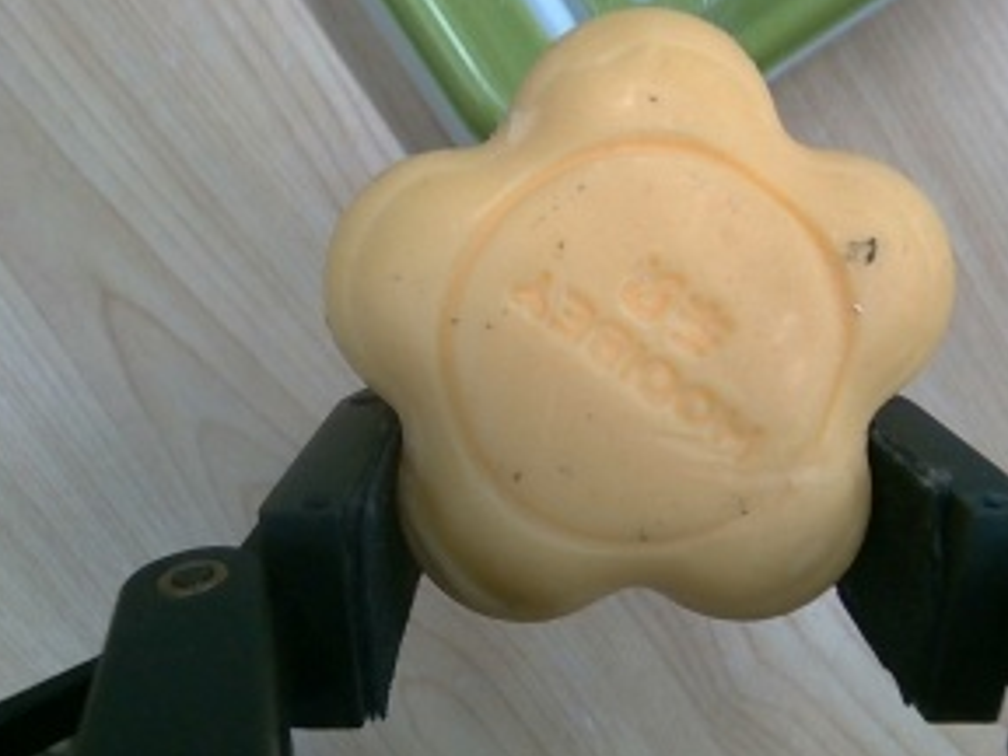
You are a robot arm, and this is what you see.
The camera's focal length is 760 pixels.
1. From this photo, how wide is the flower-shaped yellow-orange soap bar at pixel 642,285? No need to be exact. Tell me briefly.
The flower-shaped yellow-orange soap bar at pixel 642,285 is roughly 0.06 meters across.
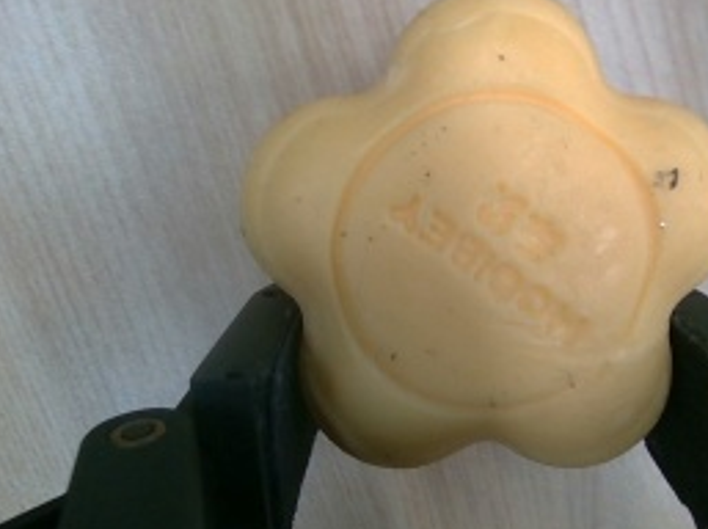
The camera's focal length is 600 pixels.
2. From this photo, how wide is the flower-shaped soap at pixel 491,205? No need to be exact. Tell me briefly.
The flower-shaped soap at pixel 491,205 is roughly 0.06 meters across.
